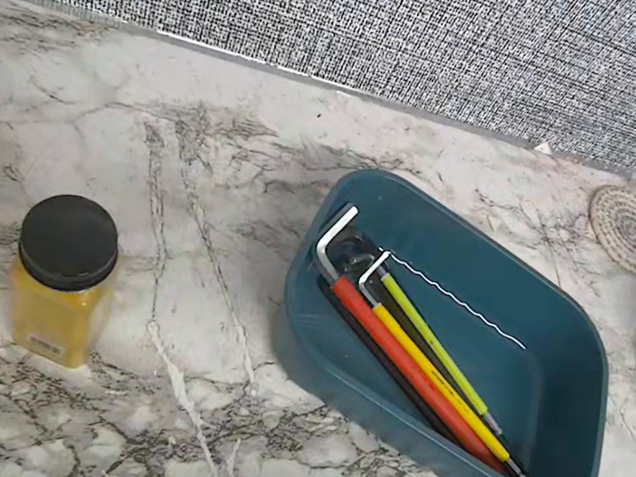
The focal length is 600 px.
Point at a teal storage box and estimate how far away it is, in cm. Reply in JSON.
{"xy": [540, 374], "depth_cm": 49.0}
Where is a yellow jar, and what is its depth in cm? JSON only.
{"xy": [65, 255], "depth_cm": 27.4}
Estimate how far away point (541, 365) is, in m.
0.490
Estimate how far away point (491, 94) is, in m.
0.610
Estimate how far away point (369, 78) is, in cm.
57.6
